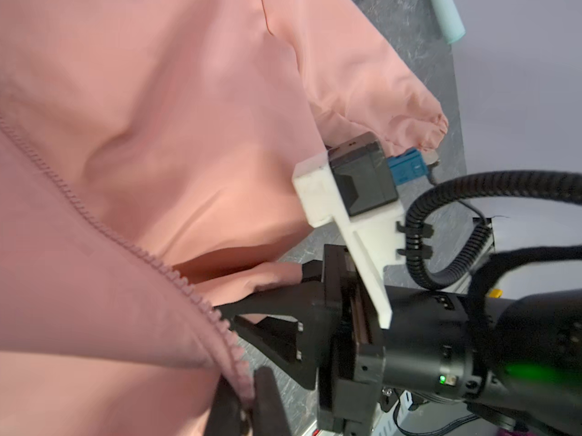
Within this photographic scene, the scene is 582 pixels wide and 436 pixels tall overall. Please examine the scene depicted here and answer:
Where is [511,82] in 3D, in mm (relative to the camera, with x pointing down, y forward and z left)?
(-202, 553, -342)

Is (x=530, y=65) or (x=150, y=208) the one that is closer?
(x=150, y=208)

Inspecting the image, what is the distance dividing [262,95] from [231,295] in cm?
12.9

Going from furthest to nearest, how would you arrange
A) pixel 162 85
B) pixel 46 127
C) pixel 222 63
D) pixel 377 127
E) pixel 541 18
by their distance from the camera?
pixel 541 18, pixel 377 127, pixel 222 63, pixel 162 85, pixel 46 127

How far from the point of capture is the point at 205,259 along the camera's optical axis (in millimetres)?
202

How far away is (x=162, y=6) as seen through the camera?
184 millimetres

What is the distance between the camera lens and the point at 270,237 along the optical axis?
20.9cm

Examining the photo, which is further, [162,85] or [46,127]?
[162,85]

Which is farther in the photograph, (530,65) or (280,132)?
(530,65)

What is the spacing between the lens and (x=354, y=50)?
351 mm

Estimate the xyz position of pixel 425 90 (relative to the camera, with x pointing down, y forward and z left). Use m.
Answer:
(-0.154, 0.429, -0.168)

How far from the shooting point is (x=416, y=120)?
0.426 metres

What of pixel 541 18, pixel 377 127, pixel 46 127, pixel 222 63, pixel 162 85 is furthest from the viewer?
pixel 541 18

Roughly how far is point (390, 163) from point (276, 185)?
67 mm

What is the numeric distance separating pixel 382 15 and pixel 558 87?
1.011 feet

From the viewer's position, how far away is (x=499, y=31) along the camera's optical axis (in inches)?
21.07

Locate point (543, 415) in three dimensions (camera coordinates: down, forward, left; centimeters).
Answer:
(7.9, 15.1, -10.5)

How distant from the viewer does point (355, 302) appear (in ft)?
0.623

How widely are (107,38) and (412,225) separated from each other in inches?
7.67

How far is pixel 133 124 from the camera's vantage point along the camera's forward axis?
6.68 inches

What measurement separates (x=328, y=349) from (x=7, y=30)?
0.763 ft

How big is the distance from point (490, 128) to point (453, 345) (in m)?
0.520

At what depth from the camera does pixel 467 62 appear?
56.2 cm
